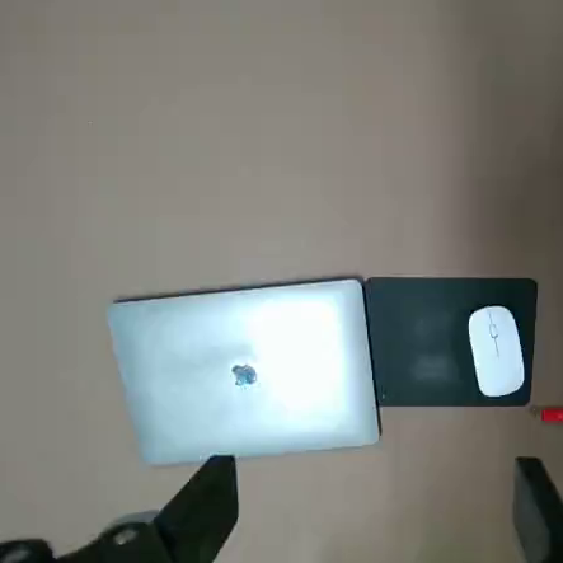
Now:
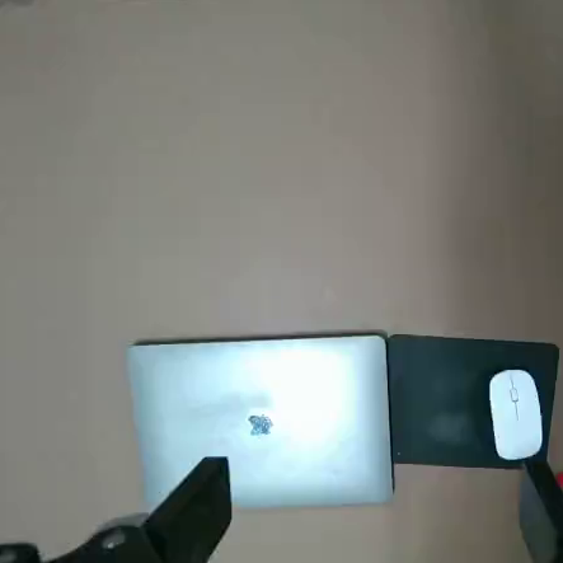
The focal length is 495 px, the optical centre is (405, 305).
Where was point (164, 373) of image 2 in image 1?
[147, 329]
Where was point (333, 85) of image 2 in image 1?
[291, 25]
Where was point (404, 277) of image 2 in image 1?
[377, 219]
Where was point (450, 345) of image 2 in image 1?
[428, 285]
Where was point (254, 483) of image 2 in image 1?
[244, 432]
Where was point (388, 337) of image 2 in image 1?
[364, 280]
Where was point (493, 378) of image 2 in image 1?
[472, 315]
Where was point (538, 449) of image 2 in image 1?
[520, 383]
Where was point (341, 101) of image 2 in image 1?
[300, 41]
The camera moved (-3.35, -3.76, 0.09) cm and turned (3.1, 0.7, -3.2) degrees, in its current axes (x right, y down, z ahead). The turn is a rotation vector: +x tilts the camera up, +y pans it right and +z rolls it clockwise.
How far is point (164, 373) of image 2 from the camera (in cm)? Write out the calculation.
In image 1: (147, 329)
Lens distortion: small
Corrected for the turn = (147, 329) rotated by (-3.1, -0.7, 3.2) degrees = (137, 341)
Shift in y = 341 - 373 = -32 px
Pixels from centre = 341 - 305 = 36 px
Depth = (focal length * move down - pixels from centre * move ahead) / shift = (495 * (-3.76) - 36 * 0.09) / (-32) = (-1861.2 - 3.24) / (-32) = -1864.44 / (-32) = 58.3 cm
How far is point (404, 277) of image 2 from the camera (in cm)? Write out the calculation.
In image 1: (377, 219)
Lens distortion: small
Corrected for the turn = (377, 219) rotated by (-3.1, -0.7, 3.2) degrees = (375, 245)
Shift in y = 245 - 277 = -32 px
Pixels from centre = 245 - 305 = -60 px
Depth = (focal length * move down - pixels from centre * move ahead) / shift = (495 * (-3.76) - (-60) * 0.09) / (-32) = (-1861.2 - (-5.4)) / (-32) = -1855.8 / (-32) = 58.0 cm
